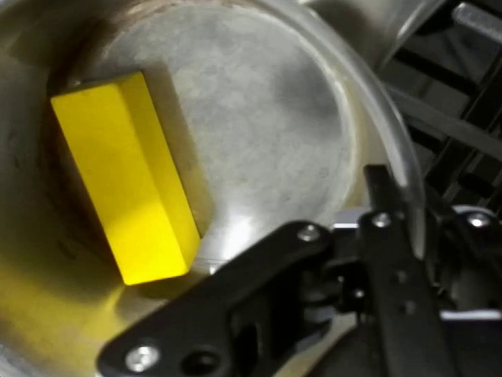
Would you mind estimating how wide the yellow block at (124, 178) is? In centimeters, please. Format: JSON
Answer:
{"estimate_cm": 3.6}
How long is it, the yellow block at (124, 178)? In centimeters, please. Format: JSON
Answer:
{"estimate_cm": 8.4}
Camera distance of the yellow block at (124, 178)? In centimeters, please. Format: JSON
Answer:
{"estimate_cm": 20.4}
